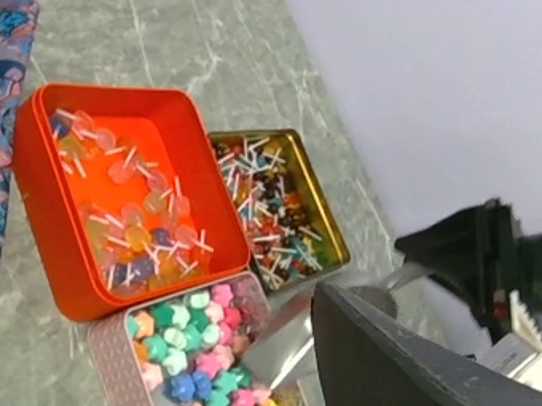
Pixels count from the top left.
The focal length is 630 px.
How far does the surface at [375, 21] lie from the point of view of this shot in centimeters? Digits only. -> 97.1
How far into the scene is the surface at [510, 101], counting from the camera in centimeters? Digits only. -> 90.0
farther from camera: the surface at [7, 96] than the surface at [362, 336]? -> Yes.
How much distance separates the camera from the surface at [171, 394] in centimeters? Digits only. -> 51.0
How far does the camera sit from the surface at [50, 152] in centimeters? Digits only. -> 45.4
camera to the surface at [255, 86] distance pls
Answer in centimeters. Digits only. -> 82.2
